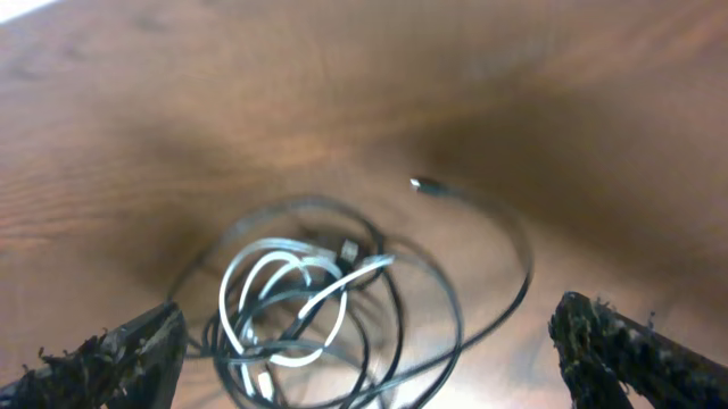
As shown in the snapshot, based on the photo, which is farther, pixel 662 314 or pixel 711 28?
pixel 711 28

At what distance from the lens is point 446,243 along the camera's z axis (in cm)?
31.5

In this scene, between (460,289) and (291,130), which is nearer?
(460,289)

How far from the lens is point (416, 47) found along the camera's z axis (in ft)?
1.208

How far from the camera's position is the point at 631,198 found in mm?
291

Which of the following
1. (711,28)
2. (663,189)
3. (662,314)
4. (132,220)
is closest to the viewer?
(662,314)

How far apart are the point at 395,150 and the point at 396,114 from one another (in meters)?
0.037

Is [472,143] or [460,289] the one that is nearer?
[460,289]

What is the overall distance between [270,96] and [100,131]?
218mm

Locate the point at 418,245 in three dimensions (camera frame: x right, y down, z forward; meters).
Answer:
(0.050, 0.037, 0.319)

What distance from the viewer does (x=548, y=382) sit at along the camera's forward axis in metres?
0.273

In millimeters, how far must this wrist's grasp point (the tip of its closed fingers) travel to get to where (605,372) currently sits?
55

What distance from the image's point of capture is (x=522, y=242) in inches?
11.85

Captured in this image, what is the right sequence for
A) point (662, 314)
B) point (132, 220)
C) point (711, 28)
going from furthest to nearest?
point (132, 220), point (711, 28), point (662, 314)

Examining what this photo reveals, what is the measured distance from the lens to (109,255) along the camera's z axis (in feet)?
1.271

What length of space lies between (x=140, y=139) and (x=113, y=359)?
1.366ft

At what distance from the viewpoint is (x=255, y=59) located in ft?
1.343

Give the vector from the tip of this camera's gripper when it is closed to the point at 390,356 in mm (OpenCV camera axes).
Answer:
(25, 91, 207)

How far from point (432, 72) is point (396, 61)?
1.53 inches

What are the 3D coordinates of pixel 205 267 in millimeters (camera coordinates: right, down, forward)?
(-151, 63, 359)

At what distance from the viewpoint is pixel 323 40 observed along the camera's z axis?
1.297 ft

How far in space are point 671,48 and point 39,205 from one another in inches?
26.19

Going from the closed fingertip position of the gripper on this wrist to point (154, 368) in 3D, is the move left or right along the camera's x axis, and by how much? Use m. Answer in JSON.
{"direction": "left", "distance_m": 0.046}

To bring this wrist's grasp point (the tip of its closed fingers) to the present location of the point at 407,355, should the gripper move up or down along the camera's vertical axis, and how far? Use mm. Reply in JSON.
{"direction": "down", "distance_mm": 89}

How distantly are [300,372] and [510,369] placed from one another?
0.557 ft

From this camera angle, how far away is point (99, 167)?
0.421m

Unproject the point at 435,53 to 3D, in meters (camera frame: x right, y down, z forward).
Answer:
(0.073, -0.147, 0.362)
